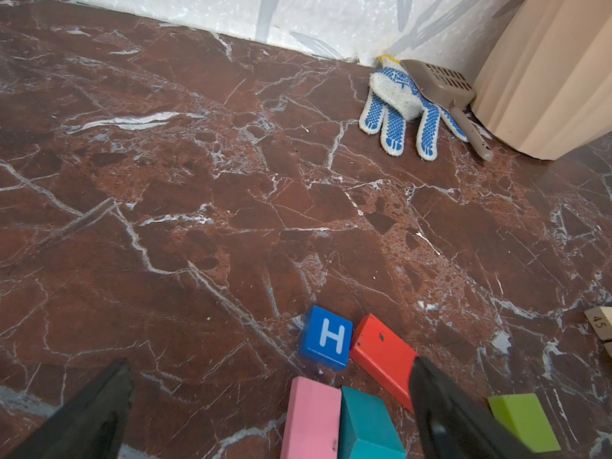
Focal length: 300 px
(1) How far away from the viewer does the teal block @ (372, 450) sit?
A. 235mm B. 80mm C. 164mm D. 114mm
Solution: C.
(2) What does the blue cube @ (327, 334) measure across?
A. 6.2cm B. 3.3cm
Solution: B.
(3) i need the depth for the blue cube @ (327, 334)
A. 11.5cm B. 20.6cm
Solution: B.
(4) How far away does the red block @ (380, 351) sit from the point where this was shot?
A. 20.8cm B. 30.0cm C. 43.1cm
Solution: A.
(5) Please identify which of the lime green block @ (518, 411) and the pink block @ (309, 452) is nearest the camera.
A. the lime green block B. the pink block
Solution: B.
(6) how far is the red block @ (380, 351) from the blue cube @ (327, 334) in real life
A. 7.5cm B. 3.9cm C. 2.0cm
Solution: B.
